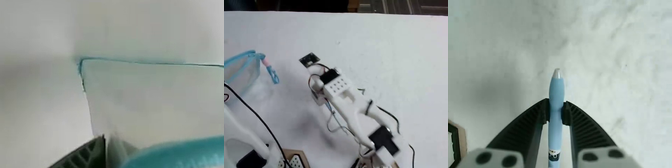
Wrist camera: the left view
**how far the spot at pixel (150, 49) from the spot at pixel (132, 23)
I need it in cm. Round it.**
About 3 cm.

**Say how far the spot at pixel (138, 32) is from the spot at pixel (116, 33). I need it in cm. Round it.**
About 2 cm.

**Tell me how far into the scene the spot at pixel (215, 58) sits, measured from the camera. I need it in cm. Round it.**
About 33 cm.

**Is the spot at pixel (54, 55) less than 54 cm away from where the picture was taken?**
Yep.

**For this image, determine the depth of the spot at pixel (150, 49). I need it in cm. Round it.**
About 32 cm.

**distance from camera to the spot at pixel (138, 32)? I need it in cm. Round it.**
About 32 cm.

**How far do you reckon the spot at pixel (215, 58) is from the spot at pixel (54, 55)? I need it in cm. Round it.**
About 15 cm.

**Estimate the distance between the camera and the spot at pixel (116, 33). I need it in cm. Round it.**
About 32 cm.

